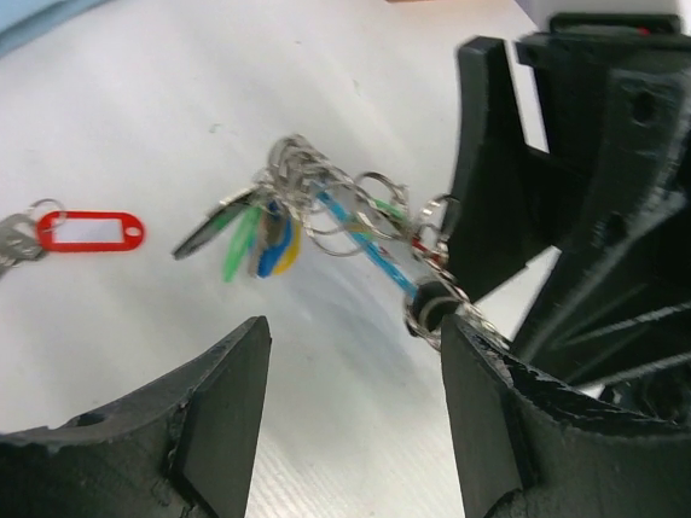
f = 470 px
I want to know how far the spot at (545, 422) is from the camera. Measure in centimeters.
About 6.8 cm.
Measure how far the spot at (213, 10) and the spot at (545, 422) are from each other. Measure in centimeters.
They're about 37.6 cm apart.
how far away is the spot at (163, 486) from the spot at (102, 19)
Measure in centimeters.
My estimate is 32.8 cm.
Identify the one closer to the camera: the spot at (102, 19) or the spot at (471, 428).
The spot at (471, 428), it seems.
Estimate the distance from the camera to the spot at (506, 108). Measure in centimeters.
That's 17.7 cm.
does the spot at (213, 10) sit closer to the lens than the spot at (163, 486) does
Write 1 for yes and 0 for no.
0
